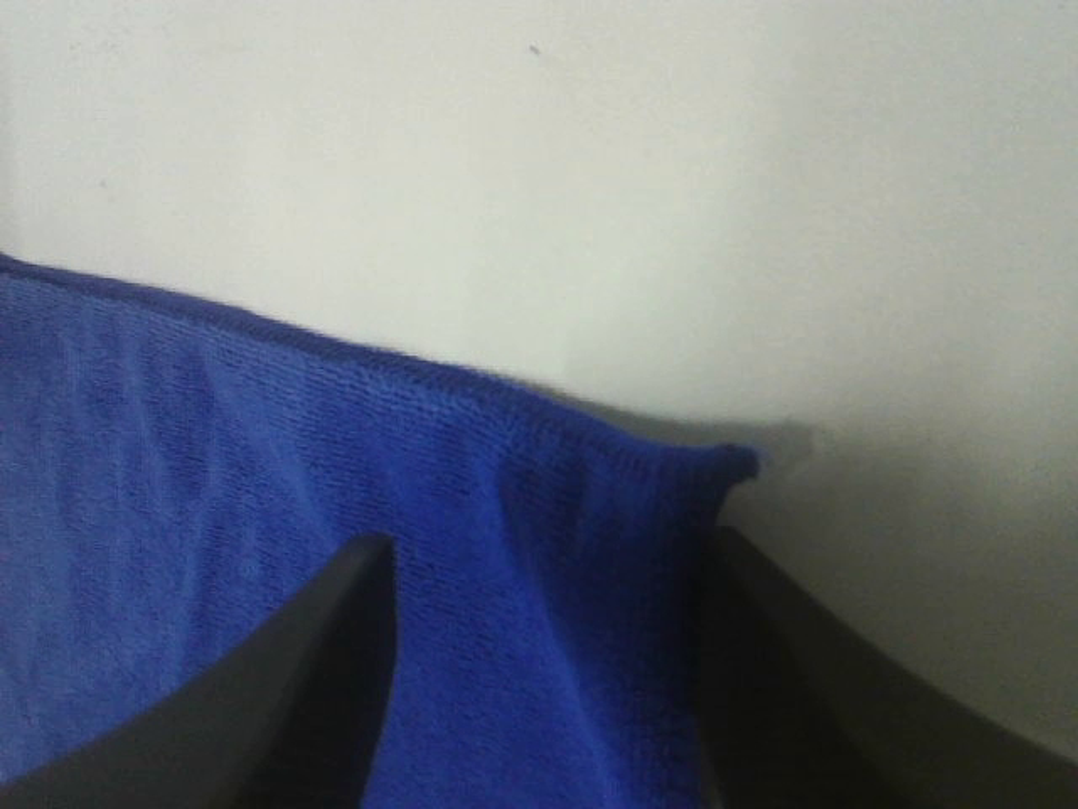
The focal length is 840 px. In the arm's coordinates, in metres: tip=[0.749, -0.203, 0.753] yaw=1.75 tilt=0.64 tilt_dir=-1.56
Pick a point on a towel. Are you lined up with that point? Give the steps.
Towel: pixel (196, 447)
Spot straight below the gripper: (567, 575)
Error right in the picture ≈ -0.114 m
Error up in the picture ≈ -0.009 m, ignoring height (the point only appears above the landing spot because of the viewpoint)
Picture right, in the arm's axes = (cos(yaw), sin(yaw)) = (cos(1.75), sin(1.75)) = (-0.178, 0.984)
Picture up, in the arm's axes = (-sin(yaw), cos(yaw)) = (-0.984, -0.178)
Move = error right × picture right + error up × picture up = -0.114 × (-0.178, 0.984) + (-0.009) × (-0.984, -0.178) = (0.029, -0.111) m
New position = tip + move = (0.749, -0.203) + (0.029, -0.111) = (0.778, -0.314) m
Distance to move = √(0.029² + (-0.111)²) = 0.115 m
Lined up (within 0.02 m)? 0.115 ≥ 0.02, so no
